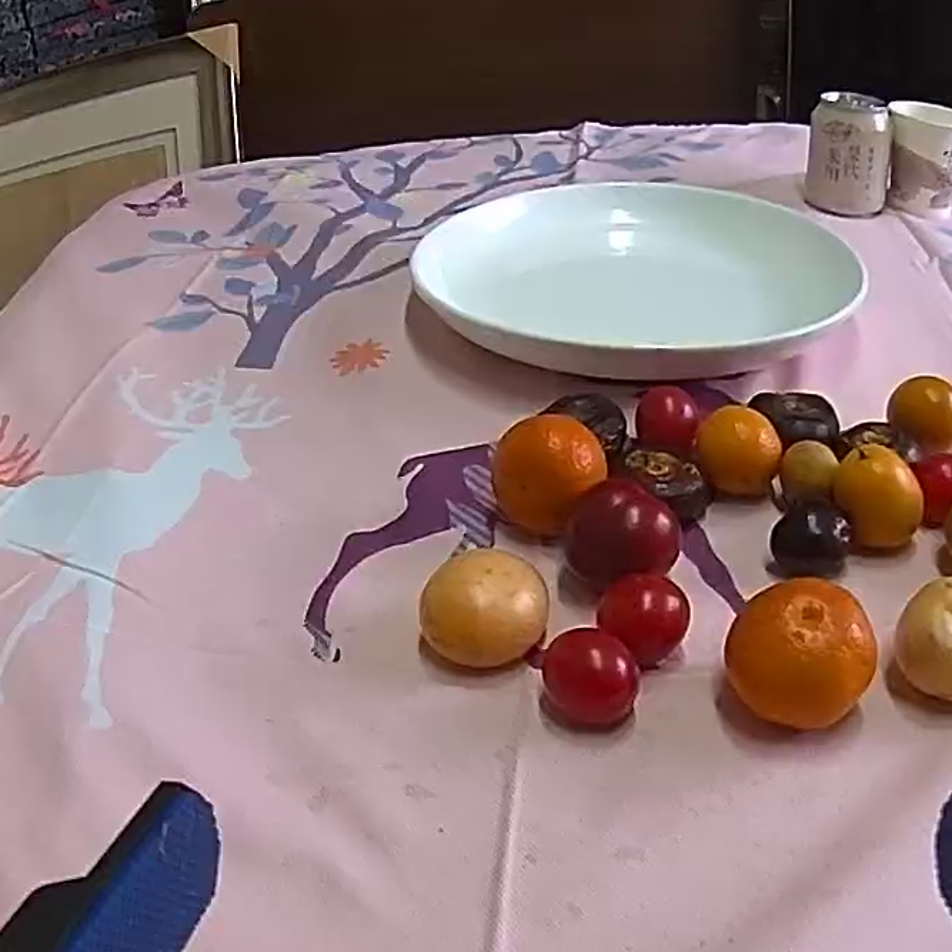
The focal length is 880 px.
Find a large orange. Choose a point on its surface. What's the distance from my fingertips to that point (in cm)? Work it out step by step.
Where the fingertips would meet: at (572, 777), depth ≈ 13.1 cm
Large orange: at (798, 654), depth ≈ 25.8 cm
Forward = object depth − fingertip depth = 25.8 − 13.1 = 12.7 cm
Right of the fingertips ≈ 6.8 cm
Down from the fingertips ≈ -0.3 cm
Straight-line distance = √(forward² + right² + down²) = √(12.7² + 6.8² + (-0.3)²) = 14.4 cm
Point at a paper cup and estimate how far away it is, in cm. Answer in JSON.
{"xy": [932, 139], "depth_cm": 58.1}
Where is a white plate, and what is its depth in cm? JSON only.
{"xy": [624, 280], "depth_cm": 51.0}
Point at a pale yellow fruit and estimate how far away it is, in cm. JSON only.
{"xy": [948, 647], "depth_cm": 26.4}
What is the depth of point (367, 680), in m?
0.291
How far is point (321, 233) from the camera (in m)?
0.594
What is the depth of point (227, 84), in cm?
114.0
